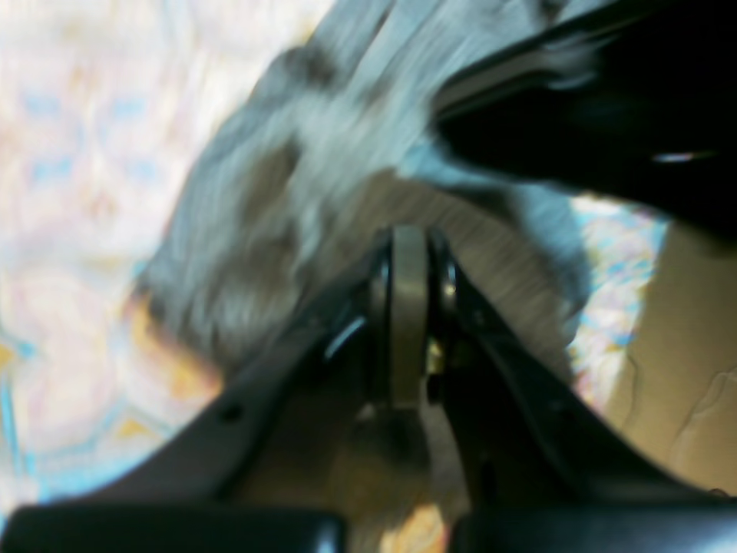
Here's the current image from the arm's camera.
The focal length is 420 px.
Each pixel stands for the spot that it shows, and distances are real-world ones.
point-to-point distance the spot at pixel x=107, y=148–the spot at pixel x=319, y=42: 11 centimetres
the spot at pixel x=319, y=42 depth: 21 centimetres
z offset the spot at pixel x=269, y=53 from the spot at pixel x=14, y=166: 3 centimetres
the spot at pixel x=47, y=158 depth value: 18 centimetres
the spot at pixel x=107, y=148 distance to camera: 18 centimetres
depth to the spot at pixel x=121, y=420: 18 centimetres
